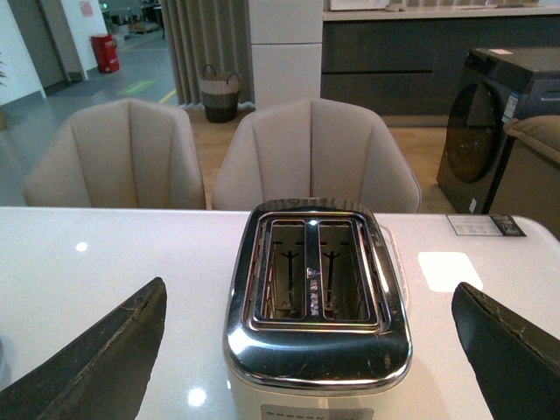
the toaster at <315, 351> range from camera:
10 inches
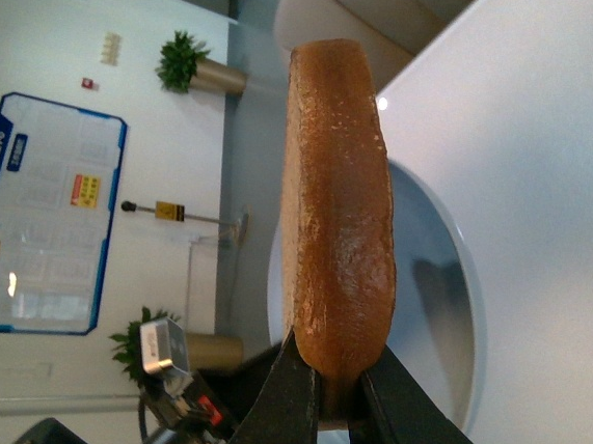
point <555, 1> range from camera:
20 inches
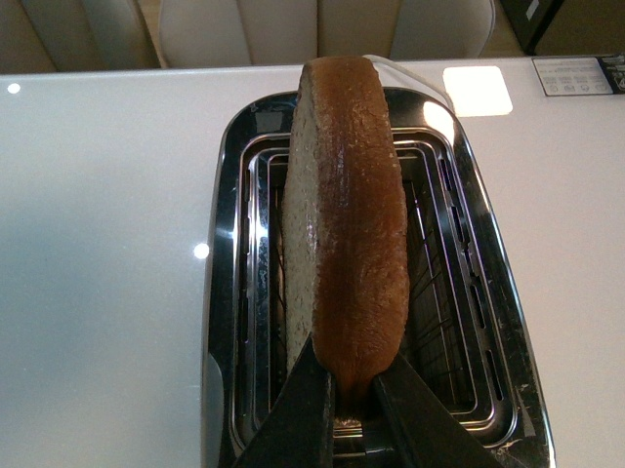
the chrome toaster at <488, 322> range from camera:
7 inches
